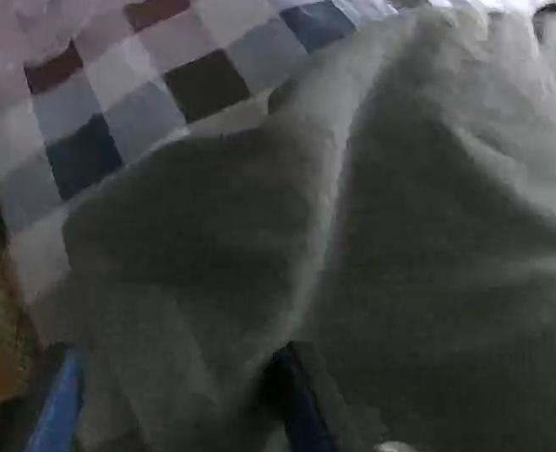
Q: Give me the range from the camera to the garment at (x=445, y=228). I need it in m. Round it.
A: Approximately 0.14 m.
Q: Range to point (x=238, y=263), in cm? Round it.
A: It's 13 cm away.
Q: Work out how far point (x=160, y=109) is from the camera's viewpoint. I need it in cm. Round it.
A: Around 17 cm.
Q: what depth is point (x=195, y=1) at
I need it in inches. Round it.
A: That's 7 in.
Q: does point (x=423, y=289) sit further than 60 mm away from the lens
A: Yes.
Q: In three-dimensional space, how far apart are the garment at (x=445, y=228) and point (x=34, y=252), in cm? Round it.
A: That's roughly 12 cm.
